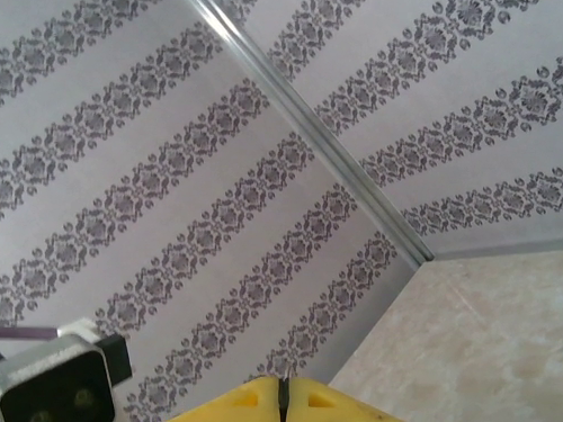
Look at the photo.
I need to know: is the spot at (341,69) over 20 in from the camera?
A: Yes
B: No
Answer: A
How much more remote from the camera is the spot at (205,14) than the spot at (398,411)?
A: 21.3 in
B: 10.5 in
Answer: B
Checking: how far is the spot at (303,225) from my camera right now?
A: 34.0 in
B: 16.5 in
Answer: A
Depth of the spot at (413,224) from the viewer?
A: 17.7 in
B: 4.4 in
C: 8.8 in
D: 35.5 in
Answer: D
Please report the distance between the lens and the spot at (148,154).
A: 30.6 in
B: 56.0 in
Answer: A
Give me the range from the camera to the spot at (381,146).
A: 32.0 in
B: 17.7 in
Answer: A
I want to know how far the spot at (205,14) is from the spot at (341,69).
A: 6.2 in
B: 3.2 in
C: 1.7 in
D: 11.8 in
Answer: D
